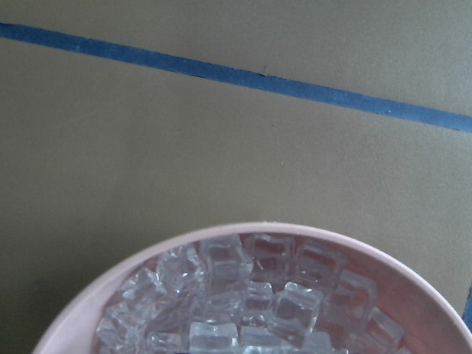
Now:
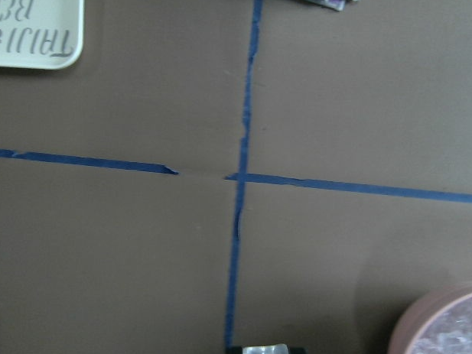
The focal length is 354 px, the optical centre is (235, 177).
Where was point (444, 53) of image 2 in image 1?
out of view
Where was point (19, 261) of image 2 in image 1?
out of view
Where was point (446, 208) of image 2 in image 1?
[262, 103]
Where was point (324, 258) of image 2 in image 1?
[40, 173]
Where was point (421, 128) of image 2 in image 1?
out of view
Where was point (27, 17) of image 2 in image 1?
out of view
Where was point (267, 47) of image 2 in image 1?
out of view
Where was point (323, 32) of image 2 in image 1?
out of view
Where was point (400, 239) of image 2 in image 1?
[178, 152]
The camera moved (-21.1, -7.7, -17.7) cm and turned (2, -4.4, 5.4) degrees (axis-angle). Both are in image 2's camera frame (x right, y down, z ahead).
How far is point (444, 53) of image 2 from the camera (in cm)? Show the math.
Same point in image 1: out of view, so can't triangulate
Estimated depth ~ 39.6 cm
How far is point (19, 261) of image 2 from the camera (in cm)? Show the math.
Same point in image 1: out of view, so can't triangulate
Estimated depth ~ 42.6 cm
